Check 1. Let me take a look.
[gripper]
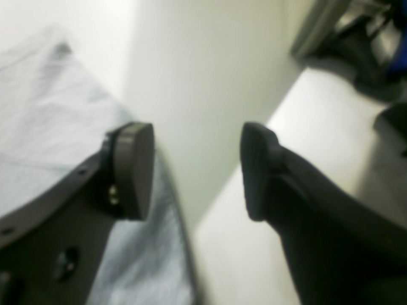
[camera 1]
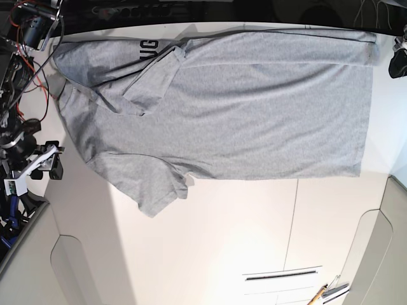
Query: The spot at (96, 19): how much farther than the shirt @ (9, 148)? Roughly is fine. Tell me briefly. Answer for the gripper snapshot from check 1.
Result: Roughly 4 cm.
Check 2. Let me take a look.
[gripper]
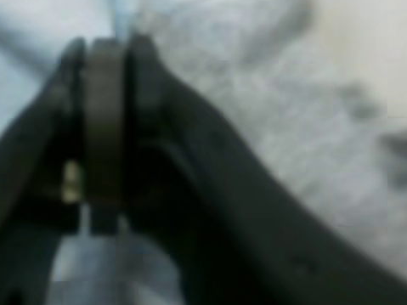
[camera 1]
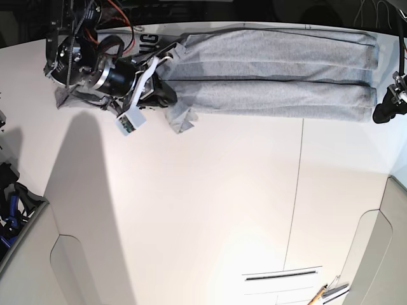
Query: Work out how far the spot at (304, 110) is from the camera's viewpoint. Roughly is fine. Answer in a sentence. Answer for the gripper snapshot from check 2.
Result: Its depth is about 17 cm.
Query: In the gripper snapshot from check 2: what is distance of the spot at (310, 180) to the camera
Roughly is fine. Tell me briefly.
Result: Depth: 16 cm.
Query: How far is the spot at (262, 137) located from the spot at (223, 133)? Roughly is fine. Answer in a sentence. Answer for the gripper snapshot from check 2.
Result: My estimate is 8 cm.
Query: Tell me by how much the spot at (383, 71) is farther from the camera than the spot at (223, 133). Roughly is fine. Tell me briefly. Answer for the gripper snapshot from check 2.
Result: Roughly 9 cm farther from the camera.
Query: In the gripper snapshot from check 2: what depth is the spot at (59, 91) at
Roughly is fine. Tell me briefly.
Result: Looks like 9 cm.
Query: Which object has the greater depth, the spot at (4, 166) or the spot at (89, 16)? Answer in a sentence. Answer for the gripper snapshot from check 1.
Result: It's the spot at (89, 16).
